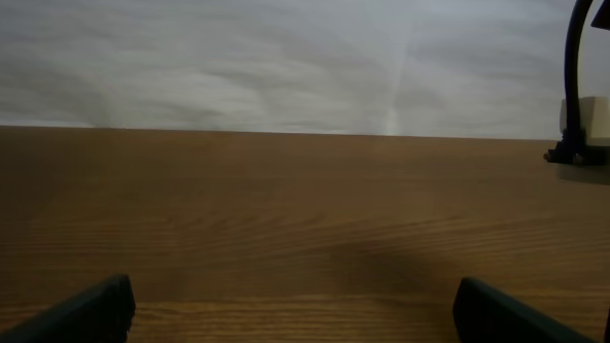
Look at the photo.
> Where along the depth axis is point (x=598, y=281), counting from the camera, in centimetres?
37 centimetres.
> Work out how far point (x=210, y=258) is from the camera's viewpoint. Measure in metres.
Its depth is about 0.34 metres.
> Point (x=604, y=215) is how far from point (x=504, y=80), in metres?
About 0.29 metres, straight-line.
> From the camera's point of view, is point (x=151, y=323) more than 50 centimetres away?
no
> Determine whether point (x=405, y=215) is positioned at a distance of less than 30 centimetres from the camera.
no
